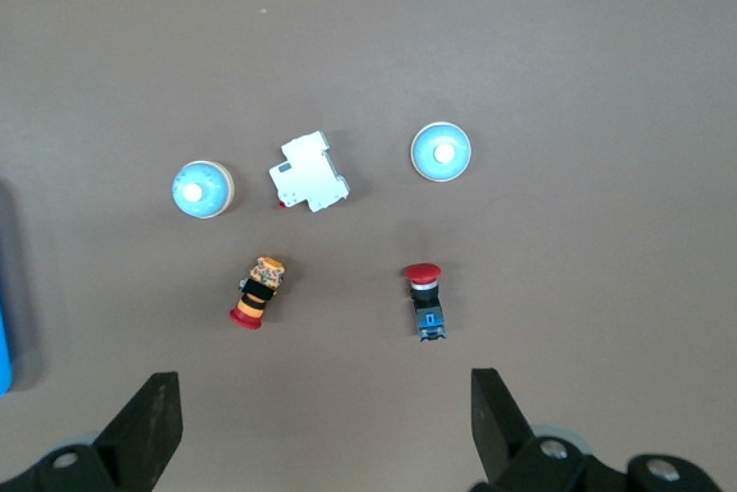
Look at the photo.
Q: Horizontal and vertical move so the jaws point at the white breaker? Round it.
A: 4 cm left, 5 cm up.
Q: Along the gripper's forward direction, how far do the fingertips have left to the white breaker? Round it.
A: 36 cm.
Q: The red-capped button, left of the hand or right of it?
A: Right.
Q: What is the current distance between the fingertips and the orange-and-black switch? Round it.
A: 39 cm.
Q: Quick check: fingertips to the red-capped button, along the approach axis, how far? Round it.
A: 36 cm.
